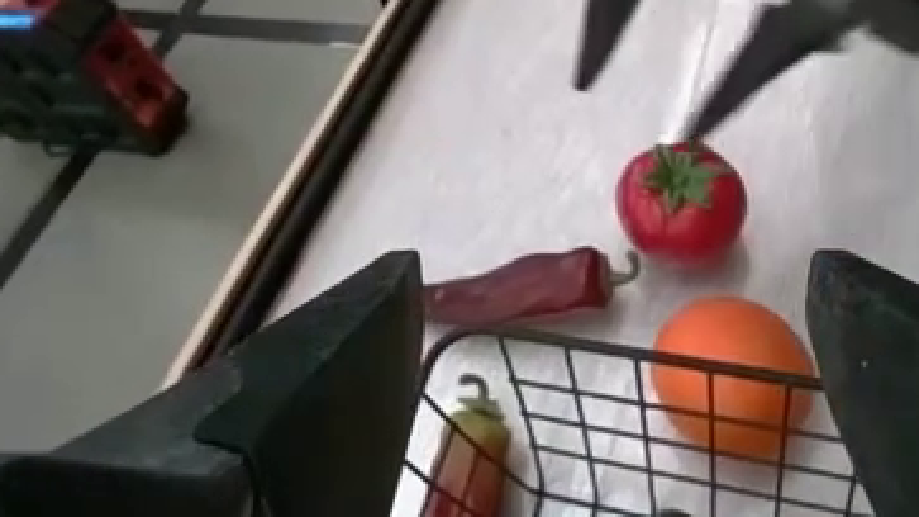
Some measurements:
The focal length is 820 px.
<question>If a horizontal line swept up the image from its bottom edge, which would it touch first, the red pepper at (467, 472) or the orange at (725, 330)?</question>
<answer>the red pepper</answer>
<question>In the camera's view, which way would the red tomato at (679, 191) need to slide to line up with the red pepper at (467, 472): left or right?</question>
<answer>left</answer>
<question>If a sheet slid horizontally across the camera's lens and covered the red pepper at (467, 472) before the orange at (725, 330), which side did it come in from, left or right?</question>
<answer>left</answer>
